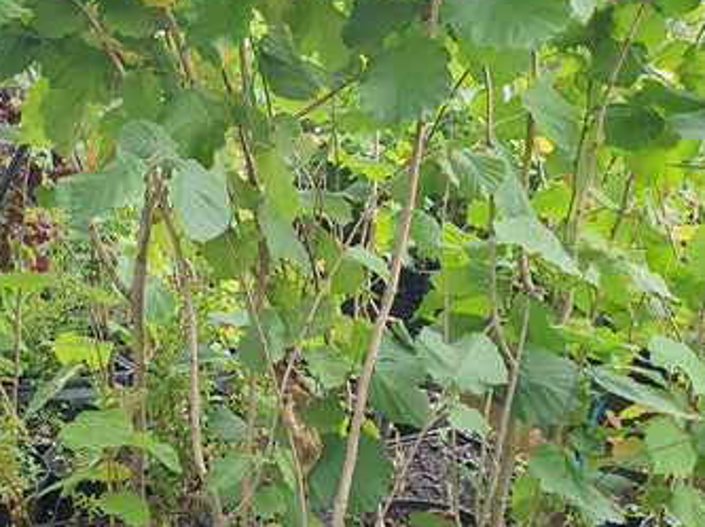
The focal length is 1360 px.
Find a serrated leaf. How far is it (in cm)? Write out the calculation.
Pixel: (509, 7)
Edge pixels: (443, 13), (568, 1)
Size in pixels = sqrt((568 - 443)^2 + (13 - 1)^2) = 126 px
Physical size: about 10.7 cm
Distance from the camera = focal length * physical size / size in pixels = 1360 * 10.7 / 126 = 115.5 cm
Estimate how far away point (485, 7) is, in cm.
116.9
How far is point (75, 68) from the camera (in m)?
1.380
